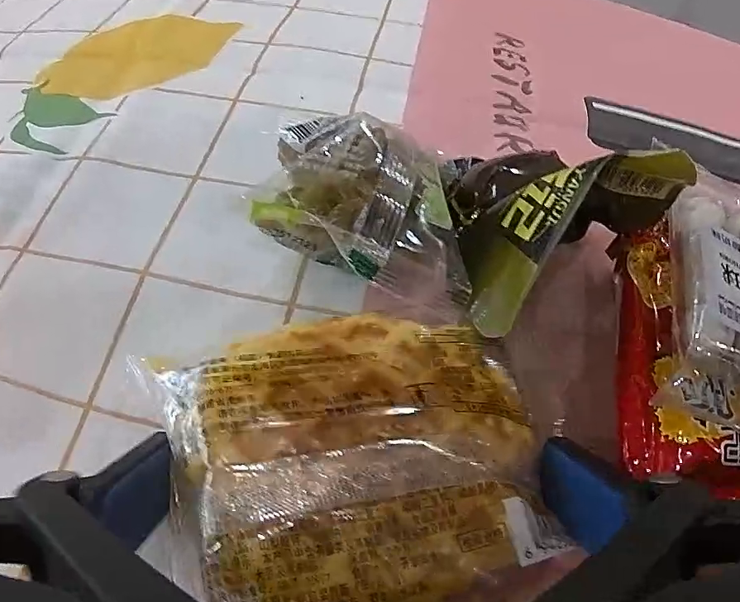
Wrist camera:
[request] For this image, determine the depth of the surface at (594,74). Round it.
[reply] The depth is 30cm.
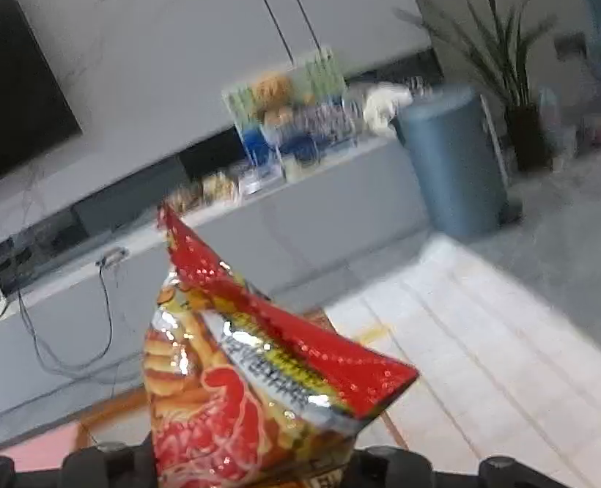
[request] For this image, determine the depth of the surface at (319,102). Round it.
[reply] The depth is 177cm.
